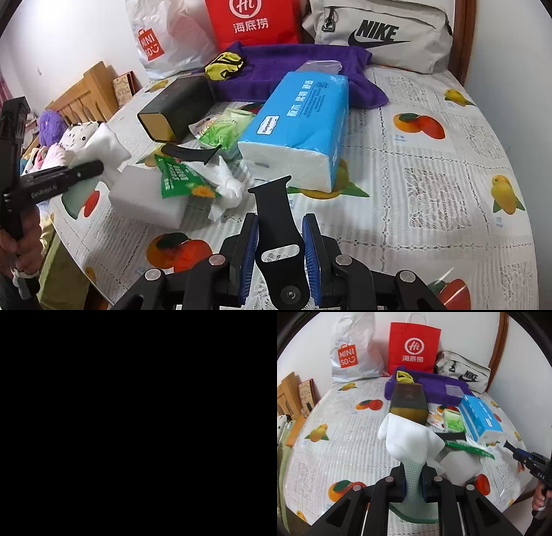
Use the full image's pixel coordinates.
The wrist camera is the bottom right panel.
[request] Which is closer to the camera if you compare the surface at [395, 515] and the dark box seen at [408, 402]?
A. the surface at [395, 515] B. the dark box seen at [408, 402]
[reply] A. the surface at [395, 515]
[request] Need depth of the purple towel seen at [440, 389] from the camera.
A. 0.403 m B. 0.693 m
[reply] A. 0.403 m
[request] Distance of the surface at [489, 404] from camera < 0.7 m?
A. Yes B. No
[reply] A. Yes
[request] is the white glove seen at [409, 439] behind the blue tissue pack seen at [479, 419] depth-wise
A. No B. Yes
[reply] A. No
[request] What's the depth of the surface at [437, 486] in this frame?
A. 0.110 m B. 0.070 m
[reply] B. 0.070 m
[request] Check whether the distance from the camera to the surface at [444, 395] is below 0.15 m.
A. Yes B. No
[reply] B. No
